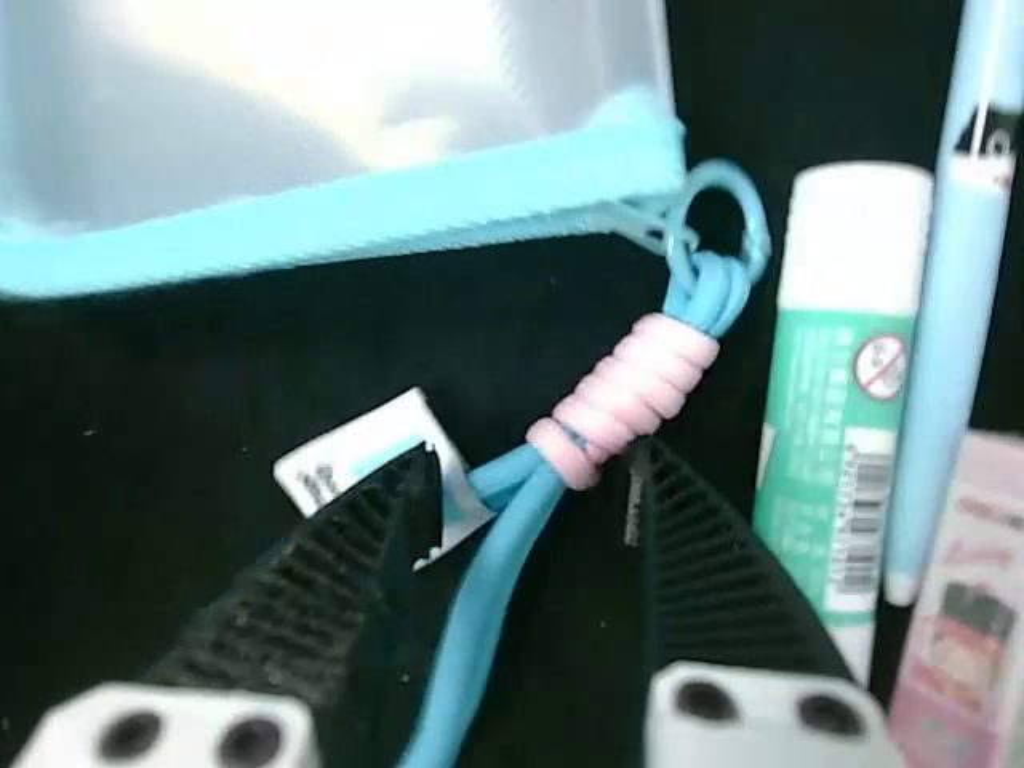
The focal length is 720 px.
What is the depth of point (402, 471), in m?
0.124
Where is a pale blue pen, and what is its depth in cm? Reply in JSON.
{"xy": [960, 240], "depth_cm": 11.8}
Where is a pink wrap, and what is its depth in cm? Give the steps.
Pixel: (632, 394)
Opposite edges: (555, 468), (693, 332)
Size in the image = sqrt((693 - 555)**2 + (468 - 332)**2) = 194 px
True size ~ 3.4 cm
Depth = focal length * true size / size in the image = 720 * 3.4 / 194 = 12.6 cm
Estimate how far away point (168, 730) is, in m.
0.070
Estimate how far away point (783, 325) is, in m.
0.124
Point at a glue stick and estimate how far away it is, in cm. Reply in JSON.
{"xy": [840, 400], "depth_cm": 11.7}
